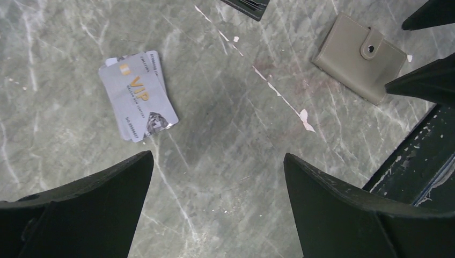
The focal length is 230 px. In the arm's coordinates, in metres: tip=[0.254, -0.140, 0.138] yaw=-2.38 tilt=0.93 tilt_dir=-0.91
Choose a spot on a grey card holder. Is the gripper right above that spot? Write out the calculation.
Grey card holder: pixel (359, 58)
Where the gripper would land: (206, 148)
Offset right in the image ~ 0.190 m
Offset up in the image ~ 0.117 m
Image right, in the arm's axes = (cos(yaw), sin(yaw)) = (cos(-2.38), sin(-2.38)) = (-0.724, -0.690)
Image up, in the arm's axes = (-sin(yaw), cos(yaw)) = (0.690, -0.724)
Move = offset right * image right + offset up * image up = 0.190 * (-0.724, -0.690) + 0.117 * (0.690, -0.724) = (-0.057, -0.216) m
Target = tip + move = (0.254, -0.140) + (-0.057, -0.216) = (0.197, -0.356) m
Length of the move = sqrt((-0.057)**2 + (-0.216)**2) = 0.223 m
Lined up (within 0.02 m)? 0.223 >= 0.02, so no
